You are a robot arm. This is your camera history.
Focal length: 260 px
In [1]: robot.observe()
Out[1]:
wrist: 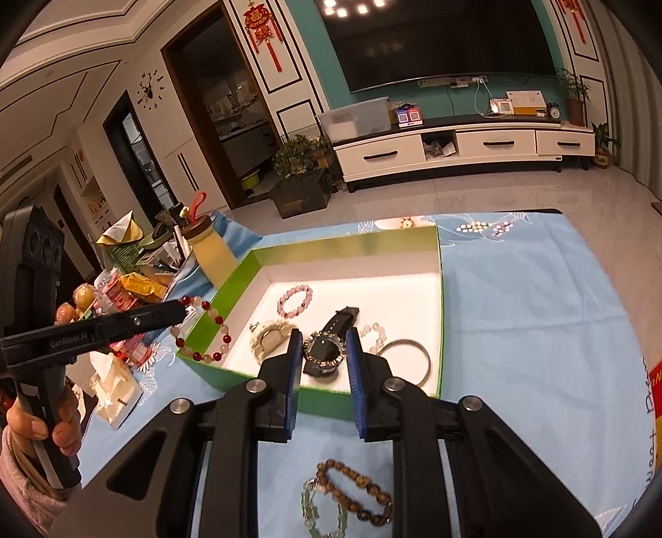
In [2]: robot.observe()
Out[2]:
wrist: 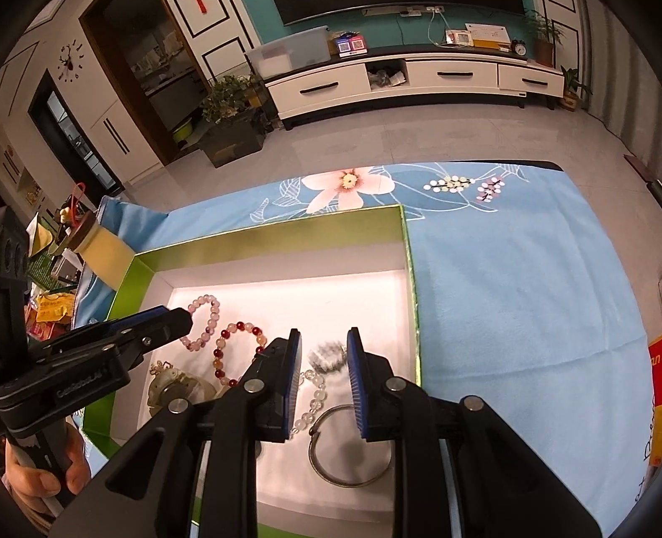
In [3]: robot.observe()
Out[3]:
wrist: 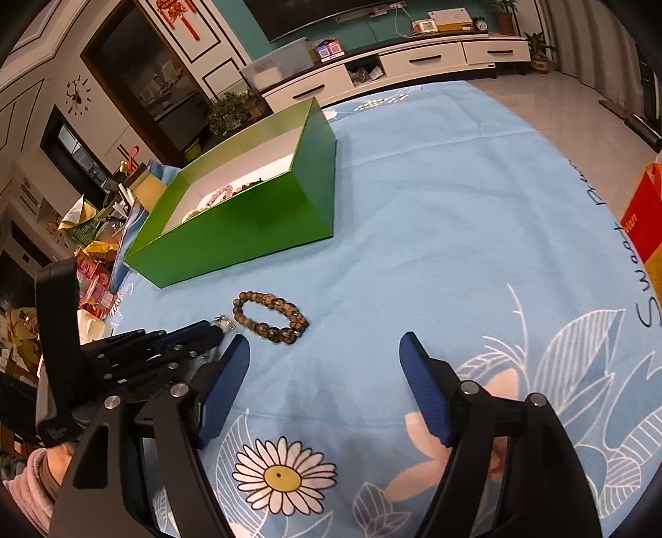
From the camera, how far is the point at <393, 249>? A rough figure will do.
0.19 metres.
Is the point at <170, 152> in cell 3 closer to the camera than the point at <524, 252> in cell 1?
No.
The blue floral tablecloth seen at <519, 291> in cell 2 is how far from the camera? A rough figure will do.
0.17 metres.
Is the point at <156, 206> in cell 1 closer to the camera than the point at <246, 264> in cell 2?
No.
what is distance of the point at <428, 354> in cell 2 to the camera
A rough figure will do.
0.17 metres.
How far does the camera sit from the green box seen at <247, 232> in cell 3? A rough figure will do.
0.22 metres.
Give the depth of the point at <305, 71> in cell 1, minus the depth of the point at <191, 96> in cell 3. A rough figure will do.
-1.14 metres.
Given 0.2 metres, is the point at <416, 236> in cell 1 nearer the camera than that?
No.
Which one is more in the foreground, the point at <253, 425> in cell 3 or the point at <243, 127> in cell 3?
The point at <253, 425> in cell 3.
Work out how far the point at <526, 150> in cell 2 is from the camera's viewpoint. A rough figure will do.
0.90 metres.
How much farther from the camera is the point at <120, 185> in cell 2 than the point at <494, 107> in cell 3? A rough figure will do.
1.95 metres.
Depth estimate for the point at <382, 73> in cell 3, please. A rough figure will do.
1.36 metres.
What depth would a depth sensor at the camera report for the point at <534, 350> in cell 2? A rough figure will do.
0.14 metres.
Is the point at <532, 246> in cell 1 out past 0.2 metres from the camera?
Yes.
